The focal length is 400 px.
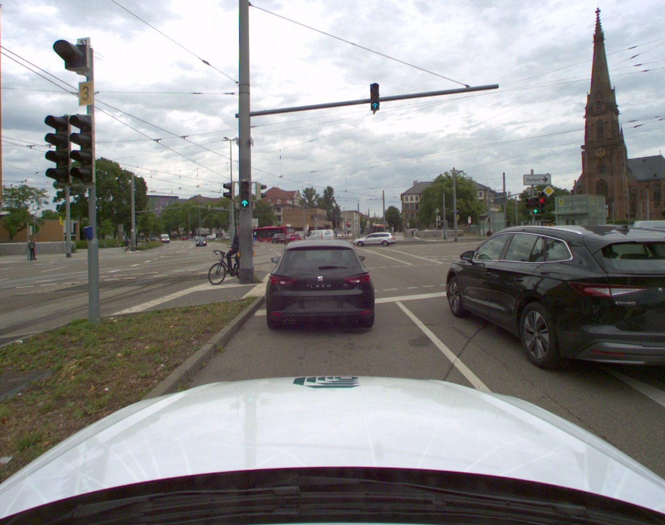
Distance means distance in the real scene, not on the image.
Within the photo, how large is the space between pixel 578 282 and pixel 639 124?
19.9 metres

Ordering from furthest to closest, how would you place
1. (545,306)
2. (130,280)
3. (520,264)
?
(130,280)
(520,264)
(545,306)

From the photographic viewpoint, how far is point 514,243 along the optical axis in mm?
5456

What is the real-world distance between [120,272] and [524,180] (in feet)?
65.5

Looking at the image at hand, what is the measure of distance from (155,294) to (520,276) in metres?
9.21

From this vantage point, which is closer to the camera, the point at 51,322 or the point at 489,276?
the point at 489,276

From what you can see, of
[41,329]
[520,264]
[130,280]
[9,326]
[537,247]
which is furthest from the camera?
[130,280]

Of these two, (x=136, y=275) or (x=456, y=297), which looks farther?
(x=136, y=275)

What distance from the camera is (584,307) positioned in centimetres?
392

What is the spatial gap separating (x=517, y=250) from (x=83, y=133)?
22.0 ft

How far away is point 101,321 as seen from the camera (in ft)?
22.3

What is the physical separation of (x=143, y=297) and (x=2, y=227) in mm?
67734

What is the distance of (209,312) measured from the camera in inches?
291

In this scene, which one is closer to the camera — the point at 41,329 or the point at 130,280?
the point at 41,329

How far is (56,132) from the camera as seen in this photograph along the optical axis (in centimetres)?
608

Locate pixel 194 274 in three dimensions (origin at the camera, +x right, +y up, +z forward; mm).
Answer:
(-5855, -461, 16808)

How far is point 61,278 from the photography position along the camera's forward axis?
16861mm

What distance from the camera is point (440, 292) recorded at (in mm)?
10200

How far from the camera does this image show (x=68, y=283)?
48.1ft

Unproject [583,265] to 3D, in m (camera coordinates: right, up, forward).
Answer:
(2.51, -0.02, 4.07)

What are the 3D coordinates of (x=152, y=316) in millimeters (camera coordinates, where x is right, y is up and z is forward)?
(-3284, -951, 7246)

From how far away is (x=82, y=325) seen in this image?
6.52 meters

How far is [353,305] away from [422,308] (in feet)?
8.76
